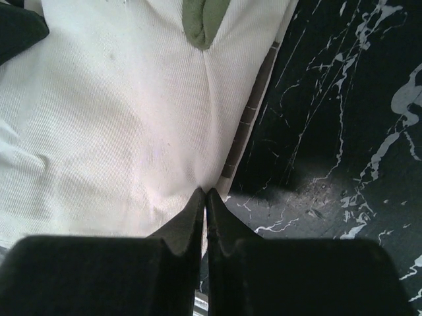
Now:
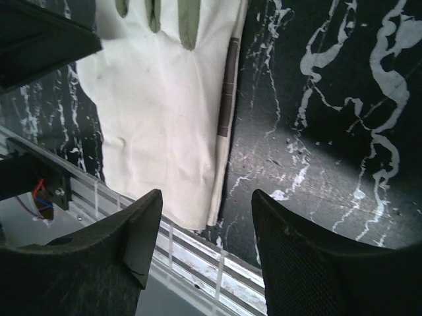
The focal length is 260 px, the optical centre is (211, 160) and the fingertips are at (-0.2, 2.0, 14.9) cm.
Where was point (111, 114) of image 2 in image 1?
[32, 113]
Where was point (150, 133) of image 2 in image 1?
[102, 156]
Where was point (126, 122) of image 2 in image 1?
[60, 132]
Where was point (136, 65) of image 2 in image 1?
[92, 44]
